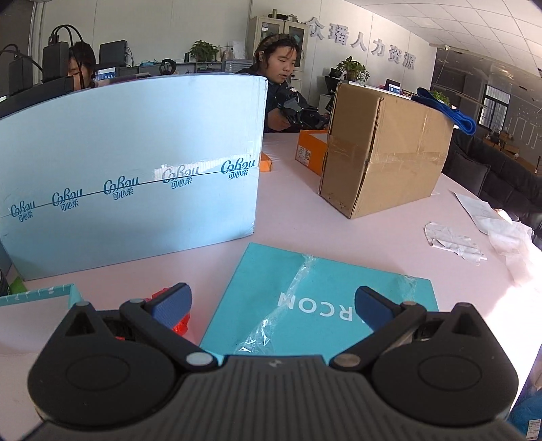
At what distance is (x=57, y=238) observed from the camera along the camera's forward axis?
0.275 meters

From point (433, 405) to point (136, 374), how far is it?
0.222 ft

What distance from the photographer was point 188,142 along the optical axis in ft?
1.004

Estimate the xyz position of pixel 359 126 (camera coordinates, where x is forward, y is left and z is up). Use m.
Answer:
(0.445, -0.168, 0.192)

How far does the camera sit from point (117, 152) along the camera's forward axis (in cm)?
26.6

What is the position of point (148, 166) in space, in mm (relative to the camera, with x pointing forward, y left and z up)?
(297, 164, 77)

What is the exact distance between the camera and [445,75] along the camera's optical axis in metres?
4.568

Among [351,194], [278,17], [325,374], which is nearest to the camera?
[325,374]

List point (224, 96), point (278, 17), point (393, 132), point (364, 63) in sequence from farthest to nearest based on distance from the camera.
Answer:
point (364, 63) → point (278, 17) → point (393, 132) → point (224, 96)

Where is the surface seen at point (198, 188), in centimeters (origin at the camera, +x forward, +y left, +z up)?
(35.0, 10.8, 5.2)

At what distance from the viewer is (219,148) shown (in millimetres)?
332

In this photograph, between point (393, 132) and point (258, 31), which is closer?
point (393, 132)

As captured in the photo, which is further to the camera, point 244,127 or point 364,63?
point 364,63

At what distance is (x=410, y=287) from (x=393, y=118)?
0.317 m

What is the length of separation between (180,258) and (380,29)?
5364 millimetres

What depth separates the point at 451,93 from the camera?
16.434 ft

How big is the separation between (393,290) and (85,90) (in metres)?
0.491

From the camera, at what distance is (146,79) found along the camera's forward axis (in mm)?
235

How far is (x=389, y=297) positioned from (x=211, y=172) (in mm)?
309

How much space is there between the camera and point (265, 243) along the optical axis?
1.464 ft

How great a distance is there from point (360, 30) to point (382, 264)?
4.847 m

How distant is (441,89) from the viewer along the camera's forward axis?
4.787m
